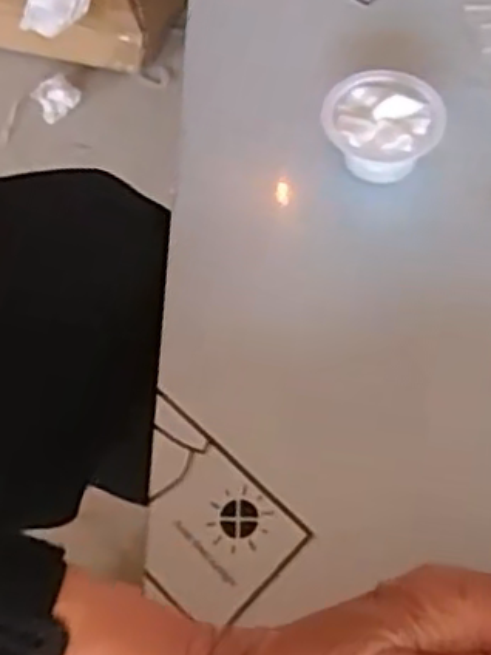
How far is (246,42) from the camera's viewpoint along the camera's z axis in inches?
18.90

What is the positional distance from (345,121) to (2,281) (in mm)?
180

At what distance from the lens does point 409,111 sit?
0.396 metres

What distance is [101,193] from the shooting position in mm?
421

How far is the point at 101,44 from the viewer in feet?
3.463

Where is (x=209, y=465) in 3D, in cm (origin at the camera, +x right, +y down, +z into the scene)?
(-1.3, 5.0, 35.8)

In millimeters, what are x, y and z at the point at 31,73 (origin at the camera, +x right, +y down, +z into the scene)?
(-256, -307, 1097)

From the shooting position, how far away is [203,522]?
348mm

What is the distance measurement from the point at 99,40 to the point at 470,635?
932 millimetres

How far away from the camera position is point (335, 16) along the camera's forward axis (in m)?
0.476

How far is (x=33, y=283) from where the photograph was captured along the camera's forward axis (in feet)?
1.478

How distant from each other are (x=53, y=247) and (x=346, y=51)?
0.180 meters

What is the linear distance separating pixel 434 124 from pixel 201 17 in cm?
16.3

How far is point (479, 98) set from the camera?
0.436m

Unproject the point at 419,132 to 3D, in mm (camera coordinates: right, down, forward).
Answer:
(77, -87, 395)

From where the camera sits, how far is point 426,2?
46.5cm
